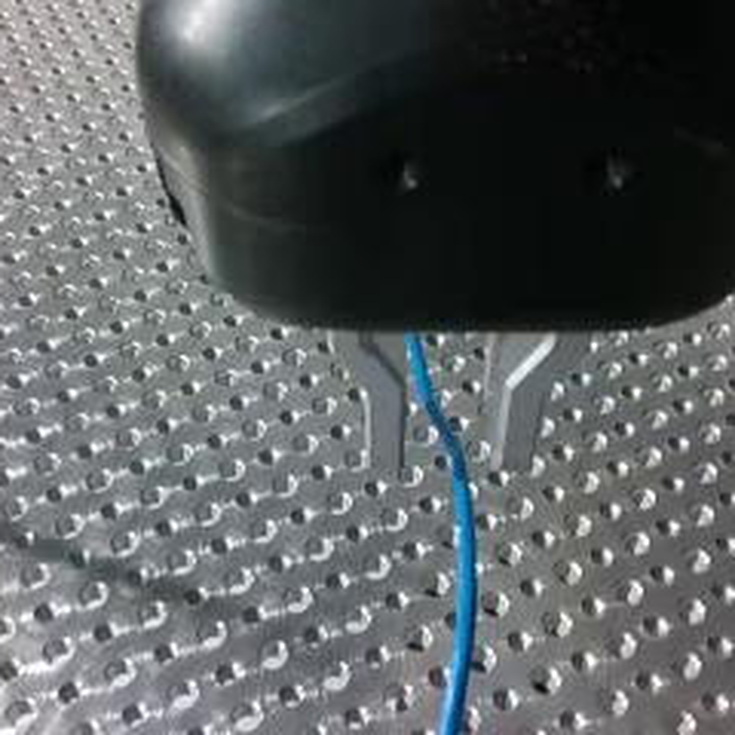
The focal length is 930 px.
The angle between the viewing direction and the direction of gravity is 44 deg.
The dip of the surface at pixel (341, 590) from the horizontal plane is 0 deg.
